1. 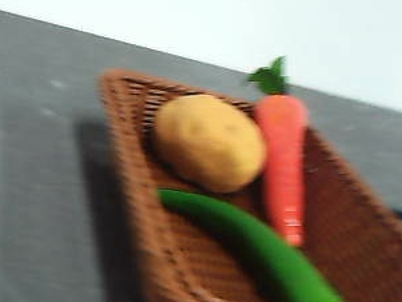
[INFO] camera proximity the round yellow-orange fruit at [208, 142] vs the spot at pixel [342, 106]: the round yellow-orange fruit at [208, 142]
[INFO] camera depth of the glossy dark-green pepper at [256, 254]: 372 mm
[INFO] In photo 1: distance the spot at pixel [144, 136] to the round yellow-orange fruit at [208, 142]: 79 mm
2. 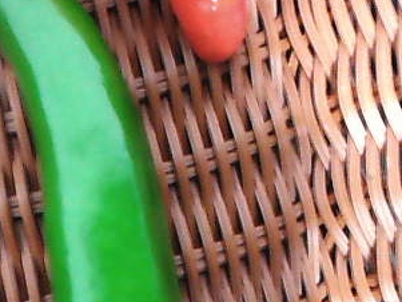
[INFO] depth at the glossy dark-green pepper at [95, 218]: 108 mm
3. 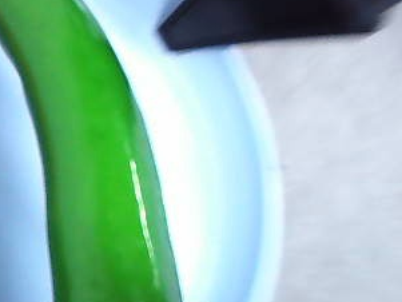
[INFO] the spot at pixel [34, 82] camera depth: 127 mm
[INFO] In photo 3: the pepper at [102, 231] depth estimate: 112 mm
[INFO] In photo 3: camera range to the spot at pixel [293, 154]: 374 mm
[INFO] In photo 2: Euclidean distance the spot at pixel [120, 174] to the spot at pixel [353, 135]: 62 mm
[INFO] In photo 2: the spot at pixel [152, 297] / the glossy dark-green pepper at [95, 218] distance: 17 mm
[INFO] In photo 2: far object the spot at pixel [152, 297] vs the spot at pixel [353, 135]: the spot at pixel [353, 135]
